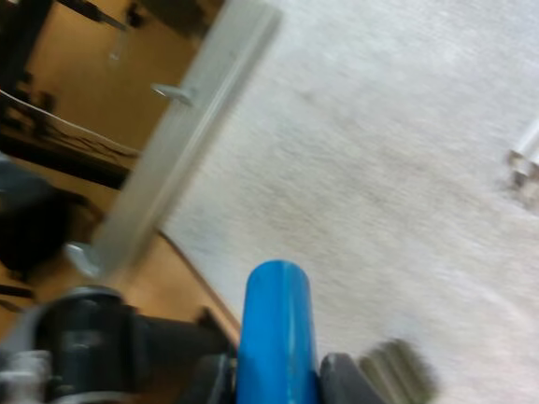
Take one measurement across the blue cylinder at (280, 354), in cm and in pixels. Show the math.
Actual size ≈ 1.6 cm
Edge pixels: (238, 354), (315, 354)
Size in the image = 315 - 238 = 77 px
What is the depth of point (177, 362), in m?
0.471
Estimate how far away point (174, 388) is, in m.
0.470
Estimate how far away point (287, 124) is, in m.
0.533
